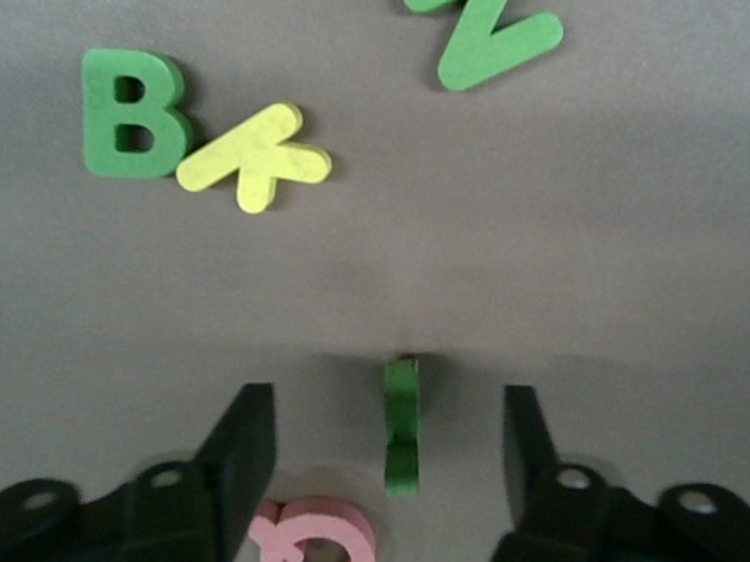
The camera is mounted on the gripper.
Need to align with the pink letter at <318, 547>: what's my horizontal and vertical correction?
Left: 21mm and down: 41mm

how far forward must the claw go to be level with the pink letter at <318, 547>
19mm

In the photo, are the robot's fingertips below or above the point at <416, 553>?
Above

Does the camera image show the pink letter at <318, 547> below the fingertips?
Yes

